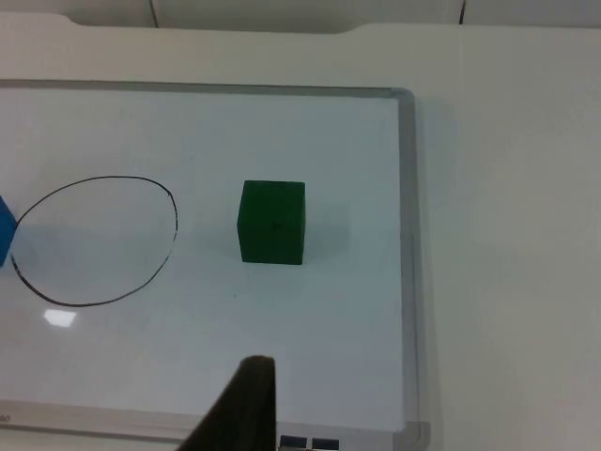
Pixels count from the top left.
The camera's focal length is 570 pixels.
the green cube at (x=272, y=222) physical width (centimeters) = 5.0
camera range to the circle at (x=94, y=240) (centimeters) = 49.1
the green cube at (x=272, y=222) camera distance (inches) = 16.7
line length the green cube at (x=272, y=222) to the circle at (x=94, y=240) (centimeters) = 16.9
